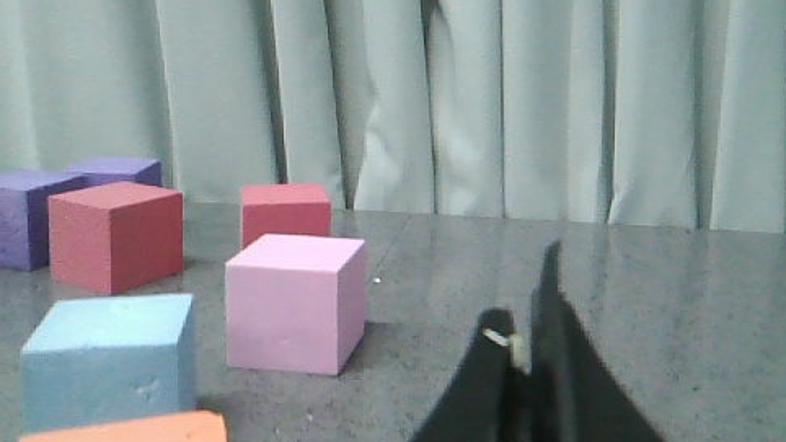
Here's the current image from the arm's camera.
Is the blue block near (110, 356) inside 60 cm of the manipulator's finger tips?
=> Yes.
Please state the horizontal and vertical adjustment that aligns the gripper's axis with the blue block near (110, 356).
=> Left by 17.3 cm, then down by 13.0 cm.
